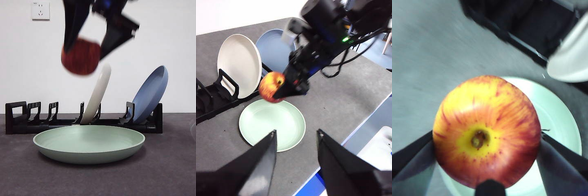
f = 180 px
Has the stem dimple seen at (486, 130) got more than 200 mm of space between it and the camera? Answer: no
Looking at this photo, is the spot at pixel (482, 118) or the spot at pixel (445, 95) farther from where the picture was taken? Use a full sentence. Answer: Of the spot at pixel (482, 118) and the spot at pixel (445, 95), the more remote from the camera is the spot at pixel (445, 95).
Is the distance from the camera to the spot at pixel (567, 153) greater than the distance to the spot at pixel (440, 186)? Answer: no
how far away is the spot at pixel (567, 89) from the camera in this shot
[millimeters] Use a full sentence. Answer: From where the picture was taken, the spot at pixel (567, 89) is about 302 mm away.
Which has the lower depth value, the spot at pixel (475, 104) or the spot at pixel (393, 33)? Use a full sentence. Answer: Weighing the spot at pixel (475, 104) against the spot at pixel (393, 33) for camera distance, the nearer is the spot at pixel (475, 104).
